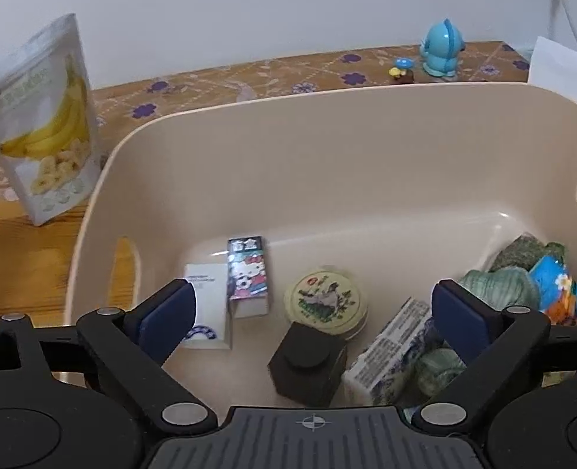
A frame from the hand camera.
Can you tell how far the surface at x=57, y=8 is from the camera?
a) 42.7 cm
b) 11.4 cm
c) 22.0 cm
a)
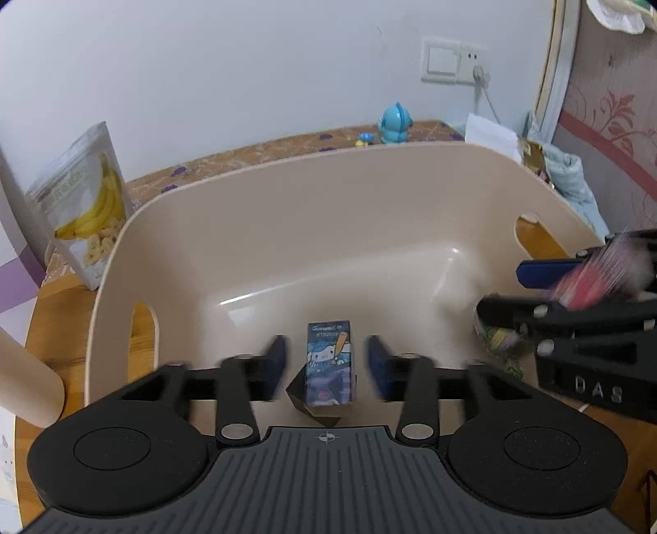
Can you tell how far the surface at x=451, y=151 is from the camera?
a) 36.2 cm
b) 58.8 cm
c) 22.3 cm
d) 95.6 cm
c)
